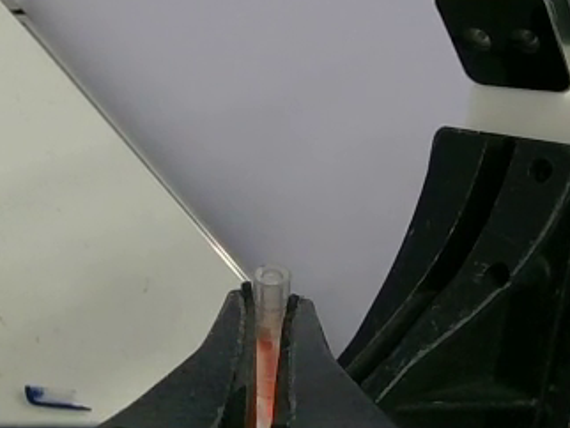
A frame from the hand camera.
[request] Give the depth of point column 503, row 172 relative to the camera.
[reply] ~21.5 centimeters.
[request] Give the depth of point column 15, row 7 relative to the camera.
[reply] ~80.1 centimeters.
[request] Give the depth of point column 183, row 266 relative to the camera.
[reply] ~68.9 centimeters.
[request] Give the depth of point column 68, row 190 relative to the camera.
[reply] ~64.8 centimeters.
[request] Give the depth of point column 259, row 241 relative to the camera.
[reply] ~79.3 centimeters.
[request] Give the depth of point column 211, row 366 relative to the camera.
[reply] ~10.2 centimeters.
